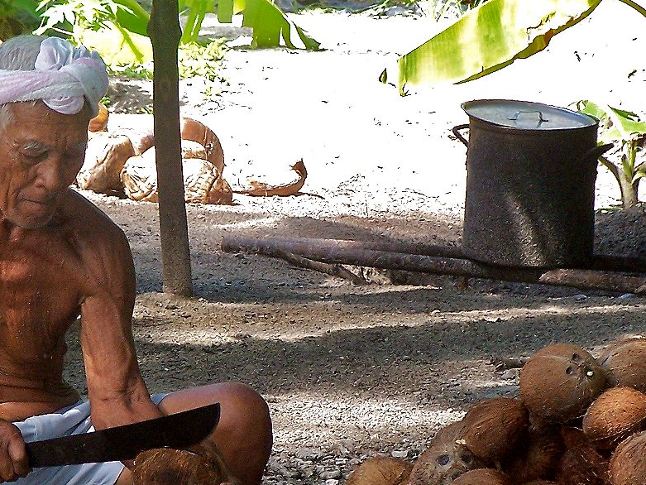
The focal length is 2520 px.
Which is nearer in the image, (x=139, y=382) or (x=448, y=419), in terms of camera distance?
(x=139, y=382)

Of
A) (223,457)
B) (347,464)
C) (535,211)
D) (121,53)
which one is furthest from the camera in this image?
(121,53)

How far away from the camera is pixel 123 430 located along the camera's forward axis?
15.7 feet

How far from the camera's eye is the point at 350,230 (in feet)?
53.1

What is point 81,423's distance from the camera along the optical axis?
17.9ft

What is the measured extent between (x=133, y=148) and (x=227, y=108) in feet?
13.1

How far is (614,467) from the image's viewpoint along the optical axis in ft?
19.1

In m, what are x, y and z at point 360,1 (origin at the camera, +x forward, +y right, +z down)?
(28.72, 0.42, -2.74)

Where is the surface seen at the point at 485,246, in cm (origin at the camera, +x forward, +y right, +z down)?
(1319, 85, 2)

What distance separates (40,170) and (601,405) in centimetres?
162

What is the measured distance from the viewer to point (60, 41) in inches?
199

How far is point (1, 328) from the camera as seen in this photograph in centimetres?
533

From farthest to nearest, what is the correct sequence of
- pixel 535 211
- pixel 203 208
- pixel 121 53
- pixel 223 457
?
pixel 121 53
pixel 203 208
pixel 535 211
pixel 223 457

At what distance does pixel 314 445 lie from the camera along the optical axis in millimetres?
8547

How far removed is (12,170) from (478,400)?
181 inches

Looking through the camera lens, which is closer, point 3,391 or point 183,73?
point 3,391

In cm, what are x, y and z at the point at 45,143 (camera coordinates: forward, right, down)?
(501, -55, -20)

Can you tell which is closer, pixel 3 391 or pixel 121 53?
pixel 3 391

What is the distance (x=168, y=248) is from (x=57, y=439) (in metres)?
7.60

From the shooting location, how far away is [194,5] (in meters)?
21.5

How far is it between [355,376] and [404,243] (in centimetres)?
372

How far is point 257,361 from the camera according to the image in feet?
35.1

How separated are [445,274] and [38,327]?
25.4 feet
